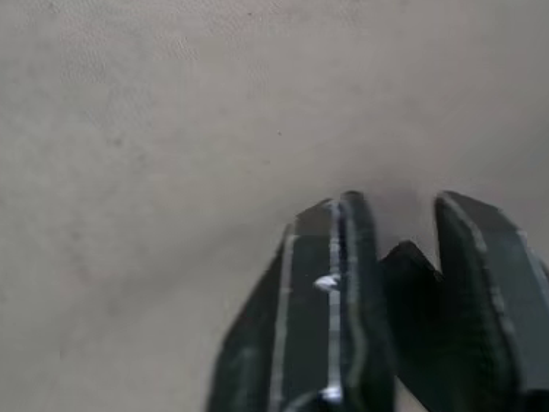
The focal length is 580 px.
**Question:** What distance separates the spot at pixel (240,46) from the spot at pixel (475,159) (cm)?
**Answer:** 4.9

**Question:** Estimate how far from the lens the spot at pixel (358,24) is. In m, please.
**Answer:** 0.104

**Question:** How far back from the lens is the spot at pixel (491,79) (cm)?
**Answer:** 10.7

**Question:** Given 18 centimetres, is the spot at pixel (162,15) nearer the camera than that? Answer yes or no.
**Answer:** yes

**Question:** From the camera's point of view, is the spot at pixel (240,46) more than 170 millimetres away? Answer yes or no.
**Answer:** no

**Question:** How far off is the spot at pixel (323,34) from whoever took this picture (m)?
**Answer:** 0.104

